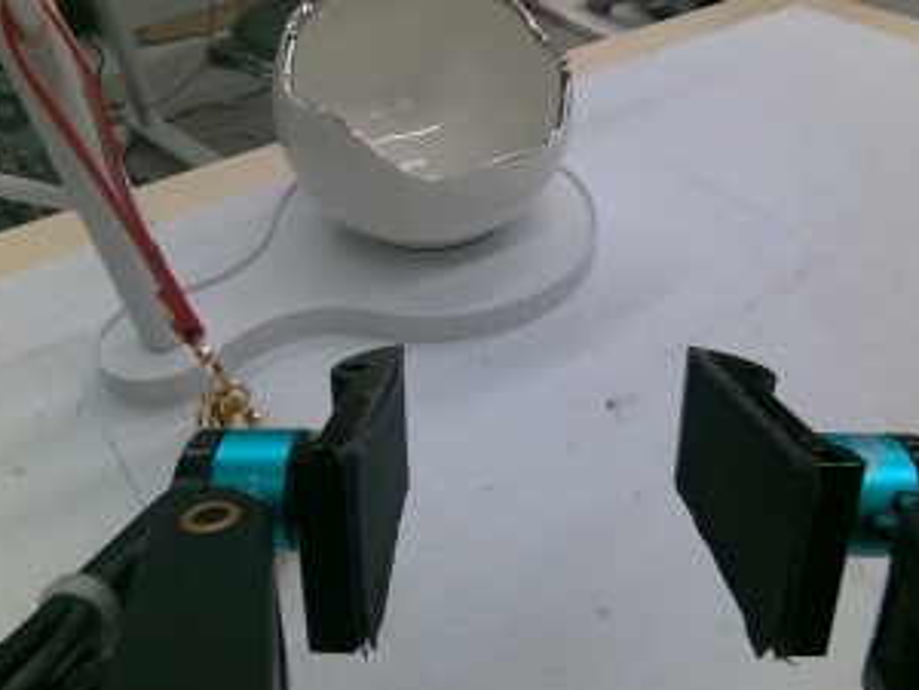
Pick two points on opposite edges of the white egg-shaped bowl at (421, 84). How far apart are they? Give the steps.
Physical span ≈ 12.6 cm
Edges: (277, 124), (568, 124)
Apparent span = 568 − 277 = 291 px
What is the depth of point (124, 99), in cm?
181.6
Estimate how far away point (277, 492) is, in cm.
7.9
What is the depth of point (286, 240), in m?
0.33
